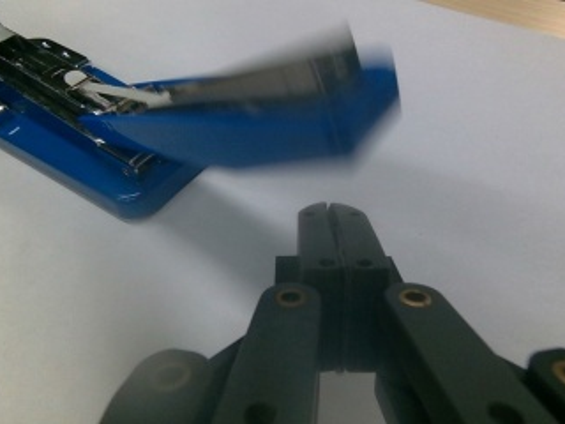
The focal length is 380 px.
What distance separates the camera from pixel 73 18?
0.247 metres

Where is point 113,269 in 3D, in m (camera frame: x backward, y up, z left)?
(-0.134, -0.020, 0.058)

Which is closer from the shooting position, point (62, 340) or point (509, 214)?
point (62, 340)

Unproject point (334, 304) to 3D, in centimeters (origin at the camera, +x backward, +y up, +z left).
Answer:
(-7.7, -1.9, -1.1)

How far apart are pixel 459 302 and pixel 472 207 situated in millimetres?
41

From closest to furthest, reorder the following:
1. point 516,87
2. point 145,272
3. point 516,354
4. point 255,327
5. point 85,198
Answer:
point 255,327, point 516,354, point 145,272, point 85,198, point 516,87

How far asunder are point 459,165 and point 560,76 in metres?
0.091

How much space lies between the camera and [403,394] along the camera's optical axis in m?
0.064

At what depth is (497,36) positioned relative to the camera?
0.708 ft

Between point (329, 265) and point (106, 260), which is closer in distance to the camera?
point (329, 265)

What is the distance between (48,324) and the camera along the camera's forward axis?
0.123 m

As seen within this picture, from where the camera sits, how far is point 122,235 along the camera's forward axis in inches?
5.62

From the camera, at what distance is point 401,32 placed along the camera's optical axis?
22.1 centimetres

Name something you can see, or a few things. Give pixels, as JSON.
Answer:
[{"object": "lid", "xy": [274, 115]}]

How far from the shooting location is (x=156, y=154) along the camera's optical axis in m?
0.145

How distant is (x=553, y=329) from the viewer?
11.4 cm

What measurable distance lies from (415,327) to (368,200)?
0.296 feet
